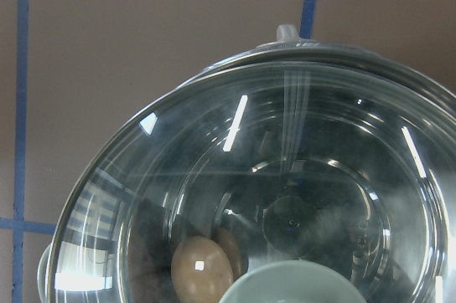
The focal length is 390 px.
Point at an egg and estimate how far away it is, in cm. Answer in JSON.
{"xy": [203, 275], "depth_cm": 26.3}
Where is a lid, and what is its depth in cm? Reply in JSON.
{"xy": [323, 155], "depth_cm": 28.1}
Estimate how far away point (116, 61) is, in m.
0.33
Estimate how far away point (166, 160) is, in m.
0.22
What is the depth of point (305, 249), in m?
0.30
